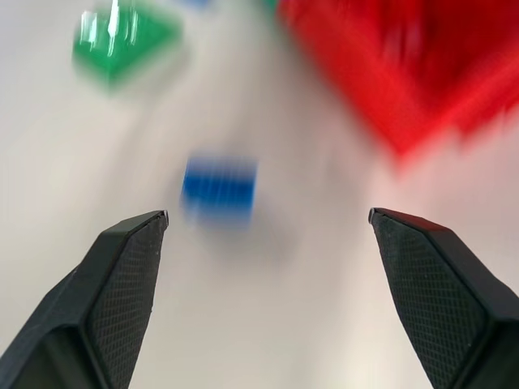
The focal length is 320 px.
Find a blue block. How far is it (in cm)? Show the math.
Position in the image: (219, 187)
Endpoints: (183, 185), (254, 193)
Size in pixels = √((254 - 183)² + (193 - 185)²) = 71 px
Real size ≈ 3.4 cm
Depth = focal length × real size / size in pixels = 320 × 3.4 / 71 = 15.3 cm
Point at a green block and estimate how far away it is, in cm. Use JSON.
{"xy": [122, 40], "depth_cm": 18.9}
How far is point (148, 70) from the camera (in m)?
0.209
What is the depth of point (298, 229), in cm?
15.9
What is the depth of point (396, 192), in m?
0.175
